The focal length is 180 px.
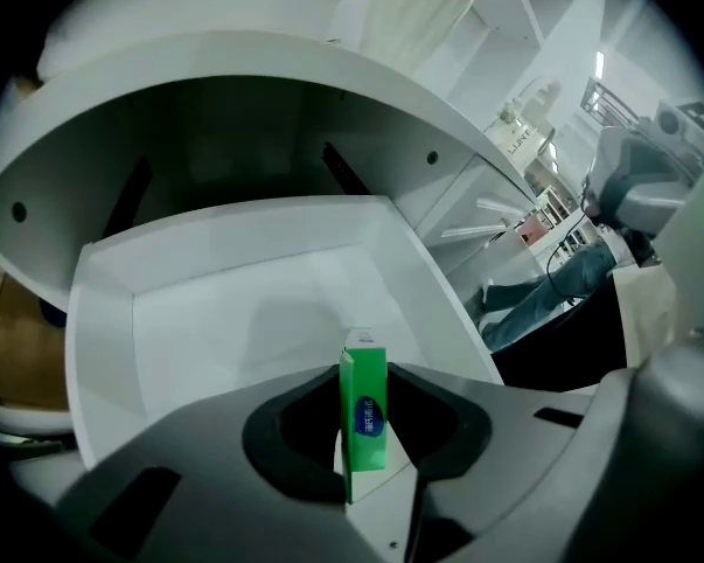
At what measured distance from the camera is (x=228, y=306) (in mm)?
167

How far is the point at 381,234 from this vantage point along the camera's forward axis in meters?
0.230

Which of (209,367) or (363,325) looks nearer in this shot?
(209,367)

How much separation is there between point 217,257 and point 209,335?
80mm

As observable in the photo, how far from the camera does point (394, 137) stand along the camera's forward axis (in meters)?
0.192

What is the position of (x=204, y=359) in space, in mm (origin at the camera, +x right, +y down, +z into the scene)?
(-143, 75, 135)

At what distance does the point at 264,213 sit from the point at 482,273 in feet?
7.033

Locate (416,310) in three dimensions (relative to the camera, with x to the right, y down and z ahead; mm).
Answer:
(81, 36, 212)

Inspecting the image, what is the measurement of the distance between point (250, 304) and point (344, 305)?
0.107 metres

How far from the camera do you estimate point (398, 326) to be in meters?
0.220

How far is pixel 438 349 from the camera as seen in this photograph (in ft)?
0.629

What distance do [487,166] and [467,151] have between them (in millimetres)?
24

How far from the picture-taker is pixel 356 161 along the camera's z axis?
0.902ft

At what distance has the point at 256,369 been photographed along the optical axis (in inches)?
5.78

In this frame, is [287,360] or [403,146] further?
[403,146]

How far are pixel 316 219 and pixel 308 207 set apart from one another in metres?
0.019

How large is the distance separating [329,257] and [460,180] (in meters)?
0.181

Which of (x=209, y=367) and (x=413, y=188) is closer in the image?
(x=209, y=367)

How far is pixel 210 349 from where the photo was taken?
14.2 cm

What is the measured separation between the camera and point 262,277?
0.639 feet

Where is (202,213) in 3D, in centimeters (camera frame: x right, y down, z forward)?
(-13.0, -5.9, 12.2)
